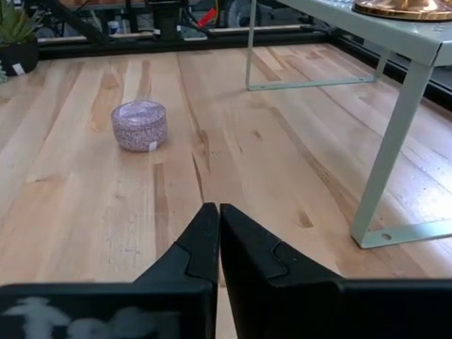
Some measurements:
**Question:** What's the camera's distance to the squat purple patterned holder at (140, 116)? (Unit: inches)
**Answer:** Approx. 13.1 in.

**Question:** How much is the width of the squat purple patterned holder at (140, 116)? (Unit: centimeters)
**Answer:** Approx. 5.7 cm.

